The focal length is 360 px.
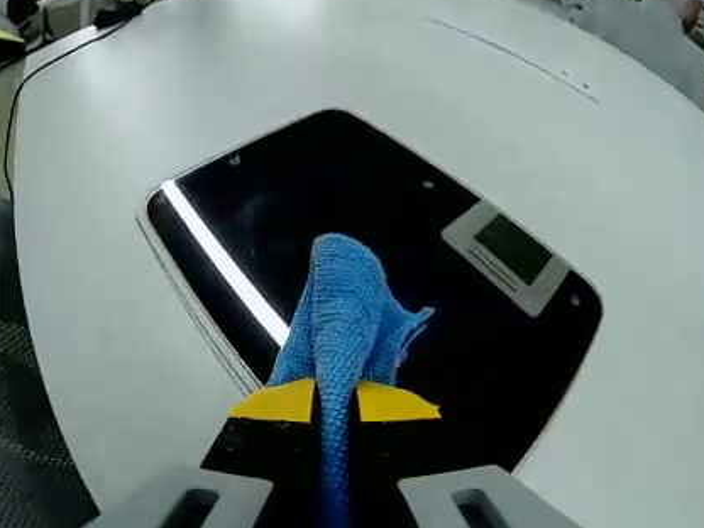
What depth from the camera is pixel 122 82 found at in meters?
0.273

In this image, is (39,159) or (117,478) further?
(39,159)

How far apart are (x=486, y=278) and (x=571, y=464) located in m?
0.101

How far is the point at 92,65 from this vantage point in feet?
1.005

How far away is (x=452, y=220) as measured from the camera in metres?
0.186

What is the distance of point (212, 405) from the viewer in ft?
0.411

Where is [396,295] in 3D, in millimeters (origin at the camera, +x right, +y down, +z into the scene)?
(20, 14, 155)

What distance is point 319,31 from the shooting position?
0.365 meters

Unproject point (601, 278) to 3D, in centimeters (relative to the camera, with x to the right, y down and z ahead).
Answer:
(15.1, 1.3, 17.7)

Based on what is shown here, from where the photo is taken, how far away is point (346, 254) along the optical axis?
139mm

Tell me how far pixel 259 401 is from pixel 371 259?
73 millimetres

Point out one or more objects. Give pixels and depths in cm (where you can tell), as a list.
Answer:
- cloth (347, 319): 11.6 cm
- mirror (312, 219)

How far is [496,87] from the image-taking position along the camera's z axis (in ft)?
1.026

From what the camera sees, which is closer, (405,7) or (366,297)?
(366,297)

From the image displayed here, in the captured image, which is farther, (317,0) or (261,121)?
(317,0)

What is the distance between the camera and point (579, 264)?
0.182m

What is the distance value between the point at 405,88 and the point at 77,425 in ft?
1.076

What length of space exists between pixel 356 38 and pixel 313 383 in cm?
39.1
